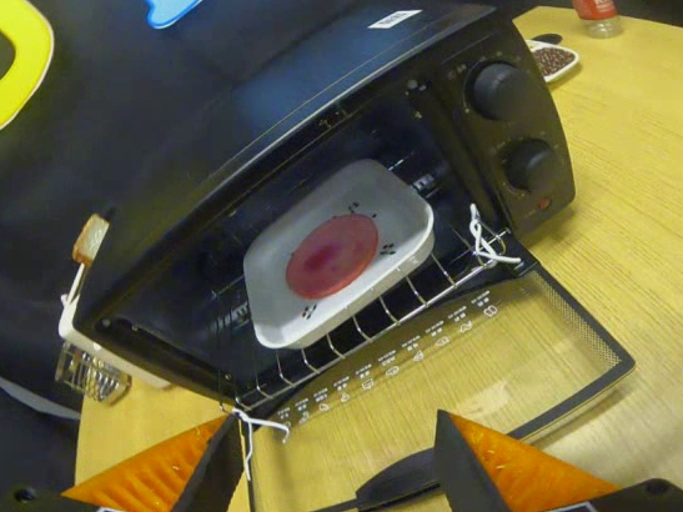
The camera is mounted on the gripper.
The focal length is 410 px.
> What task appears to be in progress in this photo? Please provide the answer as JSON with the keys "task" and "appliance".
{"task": "placing a dish into or removing it from an open appliance", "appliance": "toaster oven"}
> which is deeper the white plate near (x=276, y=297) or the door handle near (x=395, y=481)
The white plate.
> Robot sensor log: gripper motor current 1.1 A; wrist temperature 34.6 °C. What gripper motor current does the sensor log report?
The reported gripper motor current is 1.1 A.
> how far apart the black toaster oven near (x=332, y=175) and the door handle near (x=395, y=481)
Roughly 27.7 cm.
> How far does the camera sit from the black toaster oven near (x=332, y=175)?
Roughly 35.1 cm.
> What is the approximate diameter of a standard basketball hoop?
A standard basketball hoop has an inner diameter of approximately 45.7 centimetres, or 18 inches.
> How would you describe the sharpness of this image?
The image is somewhat soft and lacks fine detail.
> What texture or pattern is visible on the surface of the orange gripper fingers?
The orange gripper fingers have a ridged texture.
